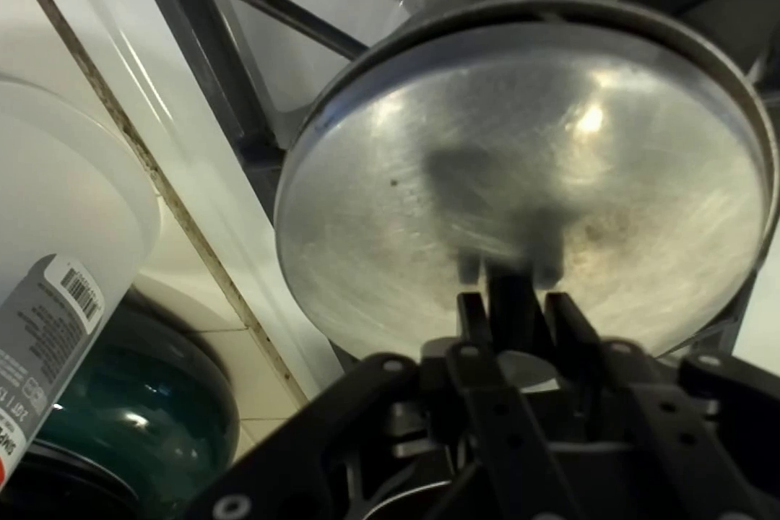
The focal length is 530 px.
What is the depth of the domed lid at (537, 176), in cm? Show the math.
Physical span ≈ 13.8 cm
Edges: (280, 180), (779, 174)
Span in pixels = √((779 − 280)² + (180 − 174)²) = 499 px
Distance = focal length × physical span ÷ span in pixels = 530 × 13.8 ÷ 499 = 14.7 cm
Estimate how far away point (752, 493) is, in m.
0.076
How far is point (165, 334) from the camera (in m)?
0.342
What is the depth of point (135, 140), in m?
0.266
